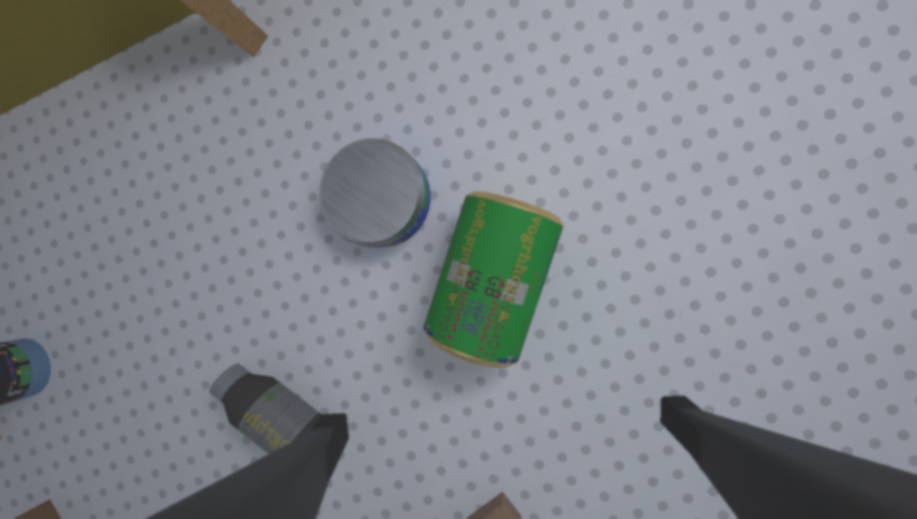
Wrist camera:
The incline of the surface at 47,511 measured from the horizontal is 90°.
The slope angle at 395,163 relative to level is 0°.
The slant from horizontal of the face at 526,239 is 22°.
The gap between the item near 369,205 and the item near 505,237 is 1.2 inches.
